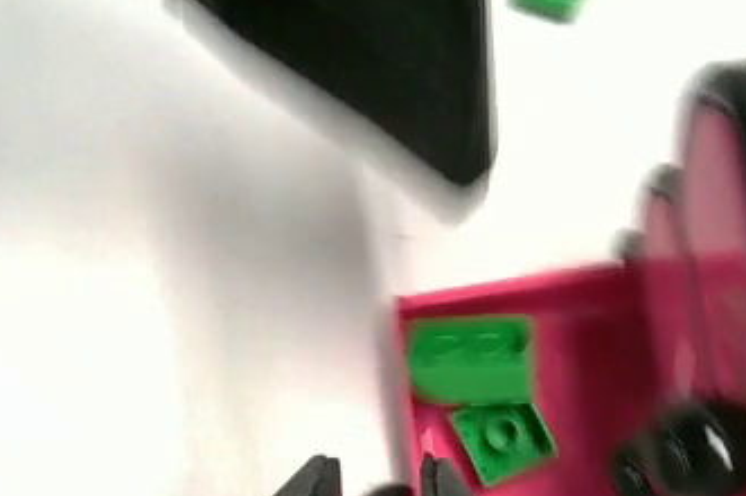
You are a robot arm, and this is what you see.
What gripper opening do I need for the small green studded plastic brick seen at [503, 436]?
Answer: 1.3 inches
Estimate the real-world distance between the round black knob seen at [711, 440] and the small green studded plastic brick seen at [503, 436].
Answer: 5.7 inches
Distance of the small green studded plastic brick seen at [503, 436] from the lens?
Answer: 13.8 inches
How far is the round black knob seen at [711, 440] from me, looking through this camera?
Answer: 8.3 inches
